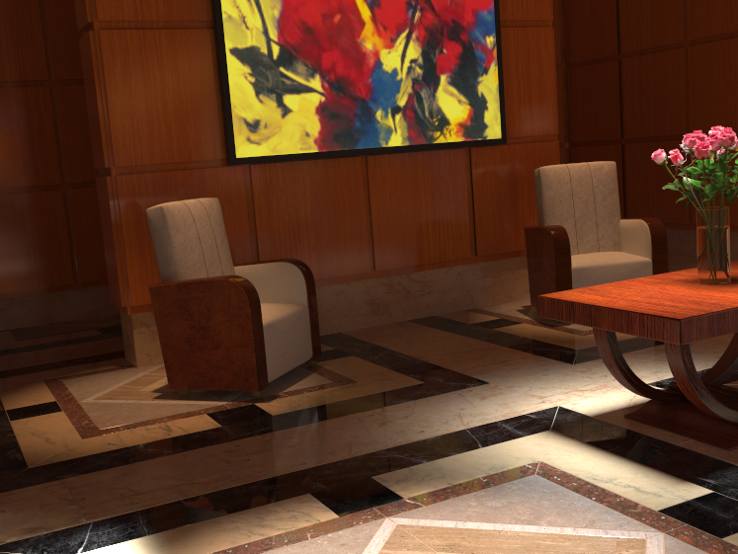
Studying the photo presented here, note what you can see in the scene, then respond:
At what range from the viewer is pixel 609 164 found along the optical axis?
19.1ft

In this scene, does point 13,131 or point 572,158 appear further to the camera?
point 572,158

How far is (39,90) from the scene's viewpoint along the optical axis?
6.74 meters

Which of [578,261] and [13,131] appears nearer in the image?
[578,261]

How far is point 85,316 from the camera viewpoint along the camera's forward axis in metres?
7.09

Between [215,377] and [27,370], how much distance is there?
166 cm

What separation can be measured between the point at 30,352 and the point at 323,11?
296 cm

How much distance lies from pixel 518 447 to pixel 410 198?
2807mm

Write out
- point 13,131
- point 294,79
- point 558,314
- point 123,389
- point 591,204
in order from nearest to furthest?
1. point 558,314
2. point 123,389
3. point 294,79
4. point 591,204
5. point 13,131

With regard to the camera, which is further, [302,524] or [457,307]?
[457,307]

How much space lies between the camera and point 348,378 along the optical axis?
177 inches

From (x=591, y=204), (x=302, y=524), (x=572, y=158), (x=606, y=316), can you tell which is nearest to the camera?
(x=302, y=524)

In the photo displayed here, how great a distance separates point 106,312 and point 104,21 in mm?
2957

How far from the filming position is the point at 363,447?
11.2ft

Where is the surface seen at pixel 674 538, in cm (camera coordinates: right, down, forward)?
(85, 73, 244)

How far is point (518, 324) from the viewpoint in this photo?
5515mm

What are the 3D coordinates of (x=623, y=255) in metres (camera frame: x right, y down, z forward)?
(1.61, -0.14, 5.52)

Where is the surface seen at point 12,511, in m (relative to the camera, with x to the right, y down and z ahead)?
(-1.24, 0.81, 3.04)

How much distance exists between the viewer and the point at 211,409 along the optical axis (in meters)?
4.12

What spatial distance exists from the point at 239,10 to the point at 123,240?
4.92ft

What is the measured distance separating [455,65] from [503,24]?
1.80 feet

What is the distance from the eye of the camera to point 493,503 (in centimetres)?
278

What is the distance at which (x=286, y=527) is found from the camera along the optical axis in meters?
2.72
